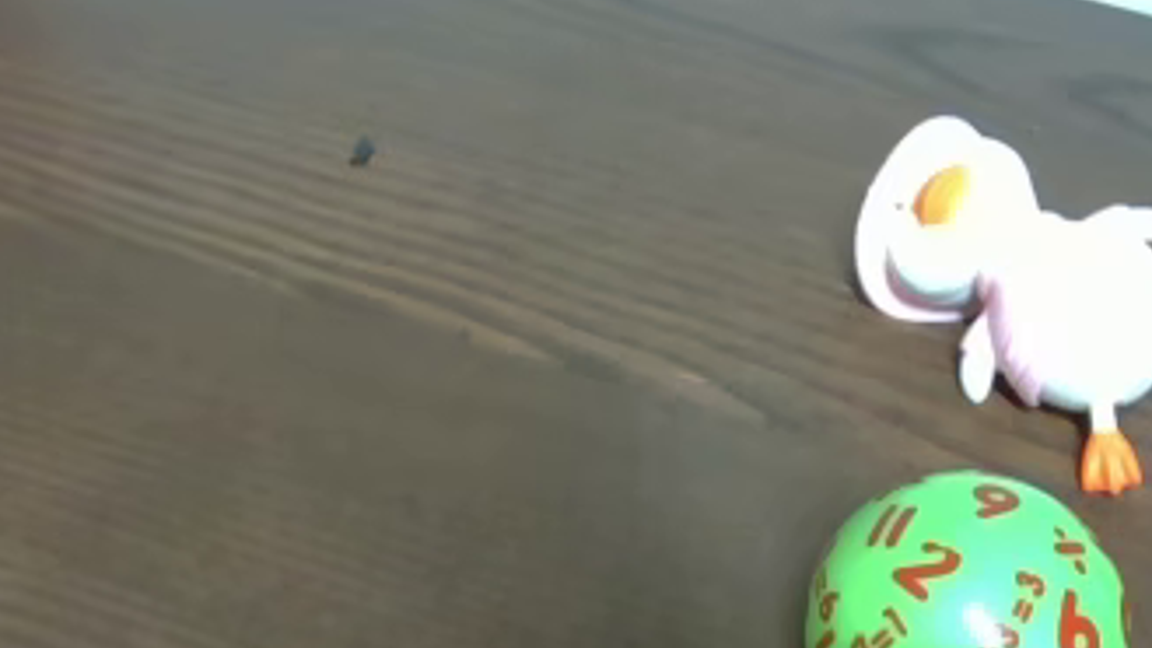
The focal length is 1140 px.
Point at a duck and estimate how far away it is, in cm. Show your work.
Pixel: (1055, 285)
Endpoints: (959, 384), (1129, 207)
Span in pixels = sqrt((1129 - 959)^2 + (384 - 207)^2) = 245 px
Physical span: about 7.1 cm
Distance from the camera = focal length * physical span / span in pixels = 1140 * 7.1 / 245 = 33.0 cm
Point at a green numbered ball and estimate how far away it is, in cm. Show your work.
Pixel: (968, 607)
Endpoints: (807, 633), (1122, 633)
Span in pixels = 1122 - 807 = 315 px
Physical span: about 6.1 cm
Distance from the camera = focal length * physical span / span in pixels = 1140 * 6.1 / 315 = 22.1 cm
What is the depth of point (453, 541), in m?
0.276
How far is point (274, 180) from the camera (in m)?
0.362
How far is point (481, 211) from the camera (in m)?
0.368
